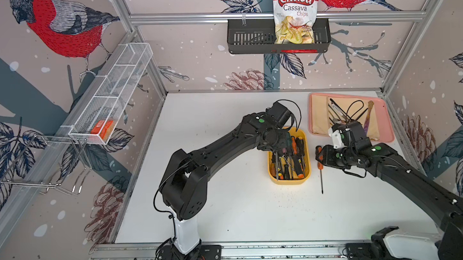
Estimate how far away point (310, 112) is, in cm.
112.9
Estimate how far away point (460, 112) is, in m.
0.808
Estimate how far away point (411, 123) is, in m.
1.074
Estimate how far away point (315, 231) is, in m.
0.805
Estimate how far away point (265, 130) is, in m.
0.612
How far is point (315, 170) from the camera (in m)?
0.945
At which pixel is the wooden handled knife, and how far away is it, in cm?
(371, 103), 116.7 cm
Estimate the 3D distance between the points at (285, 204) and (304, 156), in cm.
20.5
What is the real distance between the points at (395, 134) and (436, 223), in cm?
67.7
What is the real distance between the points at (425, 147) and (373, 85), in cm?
40.8
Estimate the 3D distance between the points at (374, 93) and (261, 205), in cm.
82.7
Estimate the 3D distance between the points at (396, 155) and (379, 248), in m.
0.287
